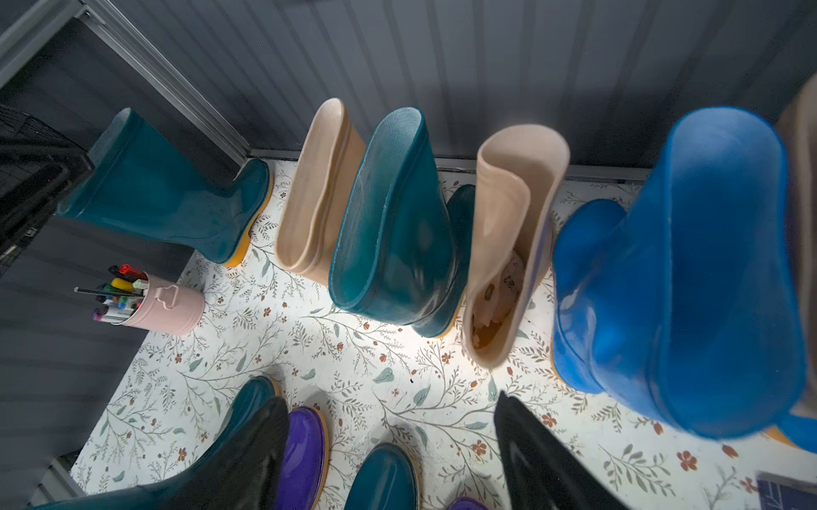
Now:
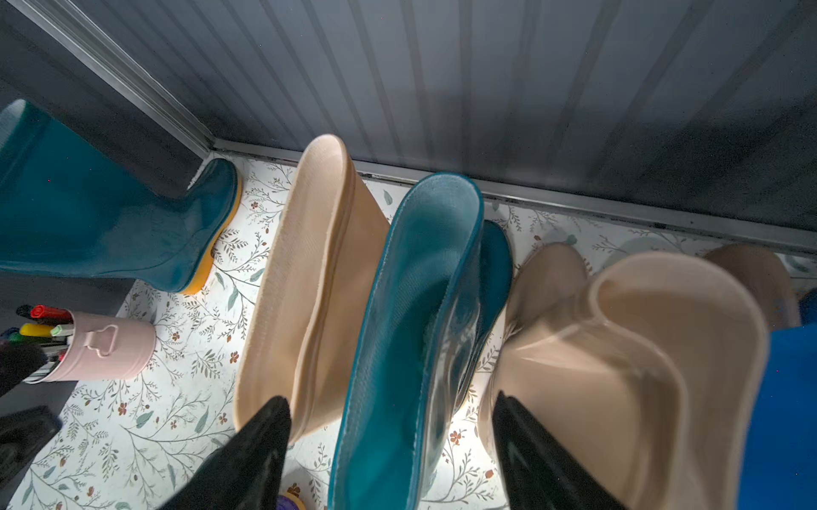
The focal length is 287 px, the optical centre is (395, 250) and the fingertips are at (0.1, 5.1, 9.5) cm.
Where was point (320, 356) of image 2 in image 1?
[326, 229]
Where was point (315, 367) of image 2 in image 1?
[323, 234]
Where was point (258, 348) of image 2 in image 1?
[287, 231]
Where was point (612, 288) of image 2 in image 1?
[491, 149]
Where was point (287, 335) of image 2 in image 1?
[304, 218]
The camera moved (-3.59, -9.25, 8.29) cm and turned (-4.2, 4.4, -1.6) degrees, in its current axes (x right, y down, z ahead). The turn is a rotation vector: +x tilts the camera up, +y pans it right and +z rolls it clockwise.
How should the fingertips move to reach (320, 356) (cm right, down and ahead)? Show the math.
Match in image 1: (326, 229)
Lens distortion: small
Without the rotation = (326, 229) rotated by (4.2, -4.4, 1.6) degrees = (302, 205)
Disparity in y = 205 - 356 = -151 px
Pixels from centre = 205 - 250 = -45 px
Depth = (focal length × move down - pixels from centre × move ahead) / disparity = (287 × (-9.25) - (-45) × 8.29) / (-151) = (-2654.75 - (-373.05)) / (-151) = -2281.7 / (-151) = 15.1 cm
Right of the camera ≈ -4.0 cm
Down from the camera ≈ 5.2 cm
Offset = (right, down, depth) - fingertips = (-4.0, 5.2, 15.1) - (0.1, 5.1, 9.5) = (-4.1, 0.1, 5.6) cm
Between the fingers? no
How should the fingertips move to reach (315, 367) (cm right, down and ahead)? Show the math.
Match in image 1: (323, 234)
Lens distortion: small
Without the rotation = (323, 234) rotated by (4.2, -4.4, 1.6) degrees = (299, 210)
Disparity in y = 210 - 367 = -157 px
Pixels from centre = 210 - 250 = -40 px
Depth = (focal length × move down - pixels from centre × move ahead) / disparity = (287 × (-9.25) - (-40) × 8.29) / (-157) = (-2654.75 - (-331.6)) / (-157) = -2323.15 / (-157) = 14.8 cm
Right of the camera ≈ -4.1 cm
Down from the camera ≈ 5.6 cm
Offset = (right, down, depth) - fingertips = (-4.1, 5.6, 14.8) - (0.1, 5.1, 9.5) = (-4.2, 0.5, 5.3) cm
Between the fingers? no
